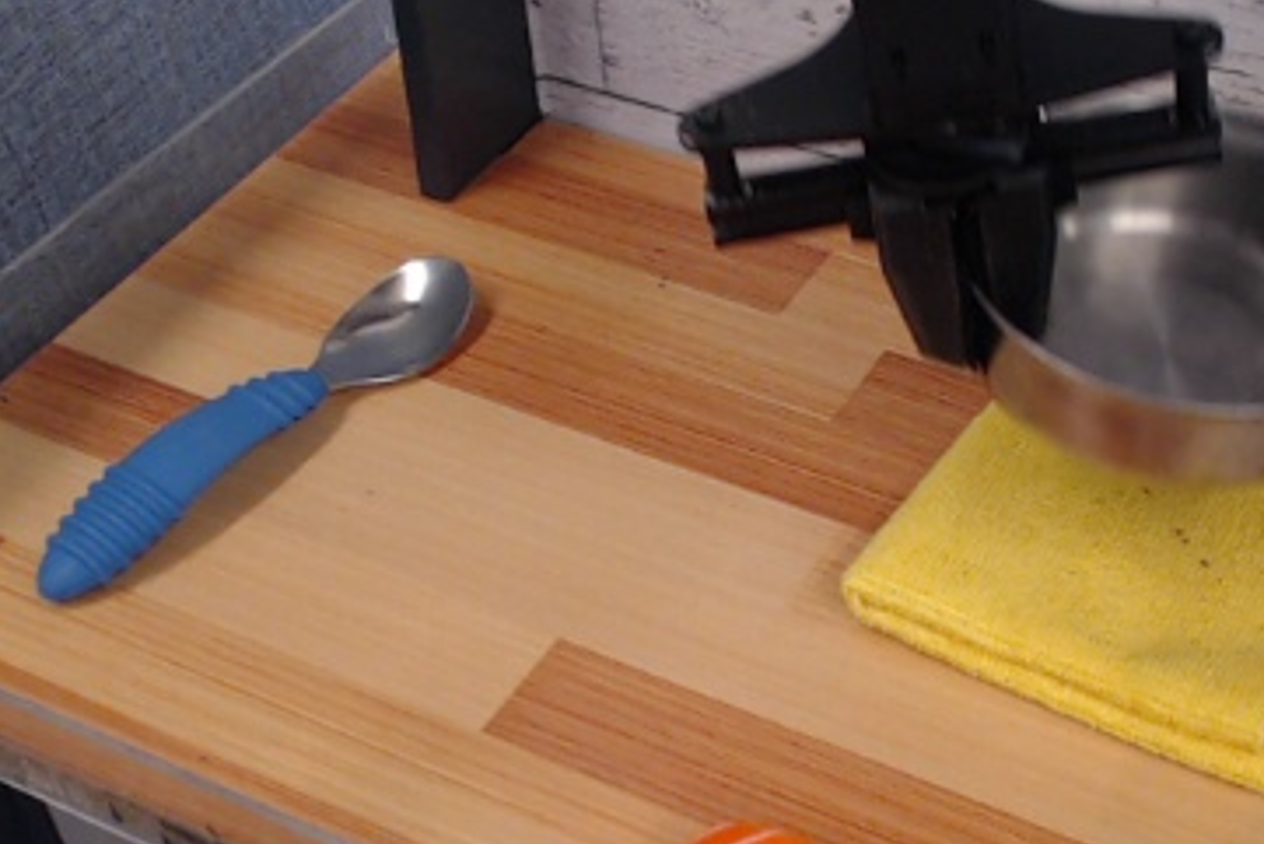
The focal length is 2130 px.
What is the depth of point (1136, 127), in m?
0.413
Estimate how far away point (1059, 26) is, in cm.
40.8
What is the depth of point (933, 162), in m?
0.417
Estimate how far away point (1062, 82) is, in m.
0.397
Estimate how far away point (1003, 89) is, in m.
0.393
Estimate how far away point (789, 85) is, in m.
0.410
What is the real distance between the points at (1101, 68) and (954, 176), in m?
0.036
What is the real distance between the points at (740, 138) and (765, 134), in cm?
0.5
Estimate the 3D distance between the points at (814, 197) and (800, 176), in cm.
0.6
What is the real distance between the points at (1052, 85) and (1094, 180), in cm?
2.8
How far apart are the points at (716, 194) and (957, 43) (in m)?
0.062
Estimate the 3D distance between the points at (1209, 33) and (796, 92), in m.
0.079
